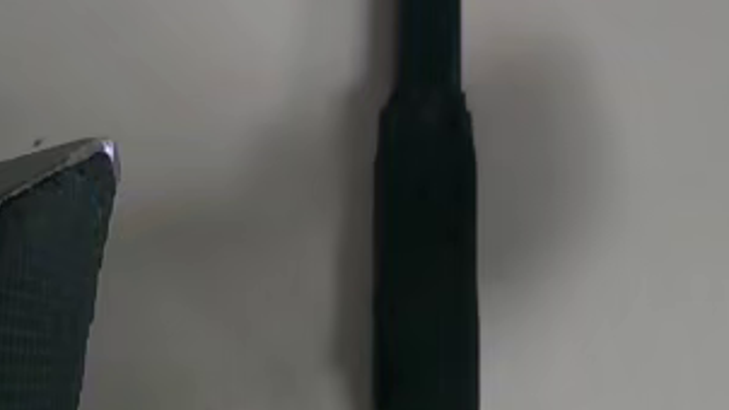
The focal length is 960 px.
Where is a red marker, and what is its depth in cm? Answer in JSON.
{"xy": [426, 162], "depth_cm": 13.1}
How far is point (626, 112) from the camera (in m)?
0.139
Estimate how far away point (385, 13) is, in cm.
14.1
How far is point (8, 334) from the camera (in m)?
0.074
